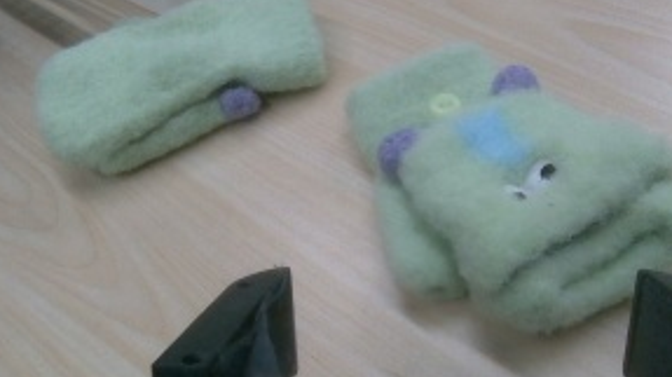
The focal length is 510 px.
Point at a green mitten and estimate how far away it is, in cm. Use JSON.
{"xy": [167, 76], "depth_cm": 19.7}
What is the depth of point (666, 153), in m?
0.134
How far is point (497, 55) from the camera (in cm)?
20.9
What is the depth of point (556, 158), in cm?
13.5
